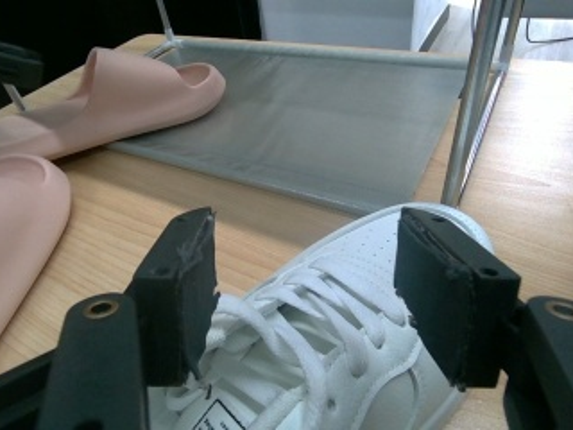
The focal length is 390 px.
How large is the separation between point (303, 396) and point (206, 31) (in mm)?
1642

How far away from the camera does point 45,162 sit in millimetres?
332

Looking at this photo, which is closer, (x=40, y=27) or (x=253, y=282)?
(x=253, y=282)

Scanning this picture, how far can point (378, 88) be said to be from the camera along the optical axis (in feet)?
1.372

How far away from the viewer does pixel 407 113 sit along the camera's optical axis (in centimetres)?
37.5

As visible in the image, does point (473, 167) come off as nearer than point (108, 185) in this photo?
Yes

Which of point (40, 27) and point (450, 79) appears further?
point (40, 27)

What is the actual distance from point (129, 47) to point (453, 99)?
1.706 feet

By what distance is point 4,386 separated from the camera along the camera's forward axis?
0.196 feet

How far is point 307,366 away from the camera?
0.111 metres

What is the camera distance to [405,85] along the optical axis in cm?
41.4

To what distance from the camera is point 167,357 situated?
7.4 centimetres

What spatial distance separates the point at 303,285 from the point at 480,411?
11.1cm

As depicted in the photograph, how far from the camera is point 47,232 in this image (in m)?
0.290

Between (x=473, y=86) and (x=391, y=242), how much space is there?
0.085m

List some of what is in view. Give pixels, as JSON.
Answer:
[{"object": "laces", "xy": [298, 314]}]

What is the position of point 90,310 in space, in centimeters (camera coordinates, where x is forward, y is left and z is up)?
(6.7, 3.4, -1.7)

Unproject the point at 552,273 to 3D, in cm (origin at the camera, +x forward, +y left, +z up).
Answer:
(23.7, -15.9, -3.5)
